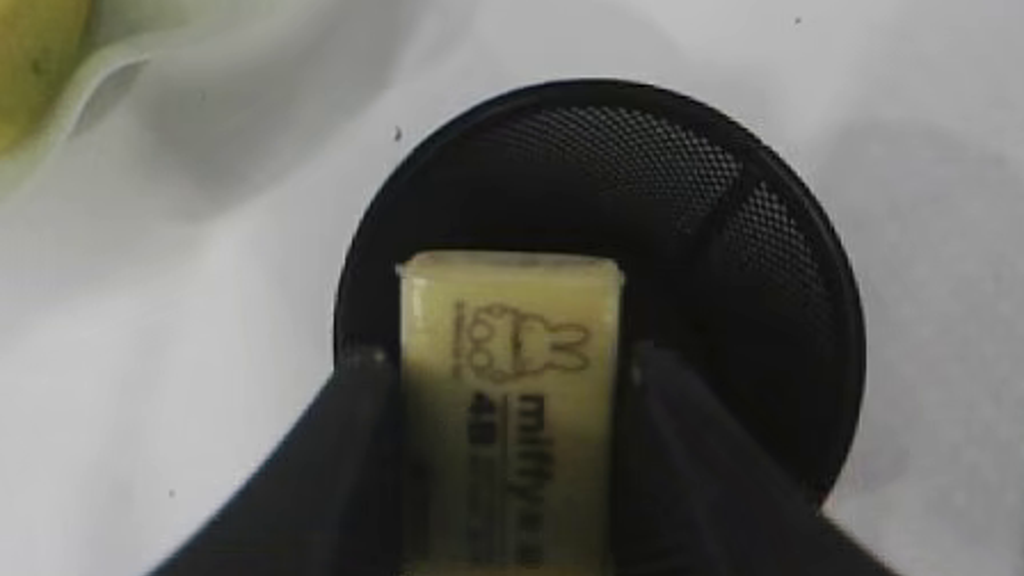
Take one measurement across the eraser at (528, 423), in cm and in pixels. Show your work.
Real size ≈ 2.0 cm
Endpoints: (407, 418), (610, 428)
Size in pixels = √((610 − 407)² + (428 − 418)²) = 203 px
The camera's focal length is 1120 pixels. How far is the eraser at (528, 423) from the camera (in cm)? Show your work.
Depth = focal length × real size ÷ size in pixels = 1120 × 2.0 ÷ 203 = 11.0 cm
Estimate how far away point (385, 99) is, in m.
0.29
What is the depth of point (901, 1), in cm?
30.2
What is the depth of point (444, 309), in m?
0.11
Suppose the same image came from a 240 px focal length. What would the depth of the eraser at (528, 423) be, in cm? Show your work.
Depth = focal length × real size ÷ size in pixels = 240 × 2.0 ÷ 203 = 2.4 cm
